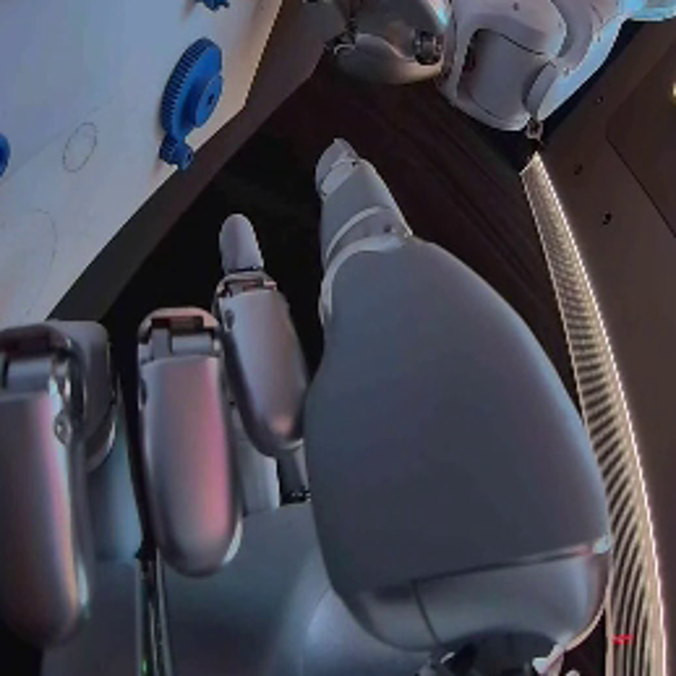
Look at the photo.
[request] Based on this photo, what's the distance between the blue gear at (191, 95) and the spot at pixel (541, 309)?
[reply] 1.85 m
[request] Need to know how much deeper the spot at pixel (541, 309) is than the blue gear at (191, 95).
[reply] 1.45 m
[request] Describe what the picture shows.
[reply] A grey robotic hand with metallic fingers is in the foreground, with blue toothed gears on a white surface at the upper left, another robotic part at the top, and a lit strip along the right.
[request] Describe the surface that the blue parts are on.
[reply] The blue parts are on a flat white surface with faint circular outlines on it.
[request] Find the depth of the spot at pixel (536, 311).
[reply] 1.59 m
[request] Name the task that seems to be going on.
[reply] Handling or assembling blue gears
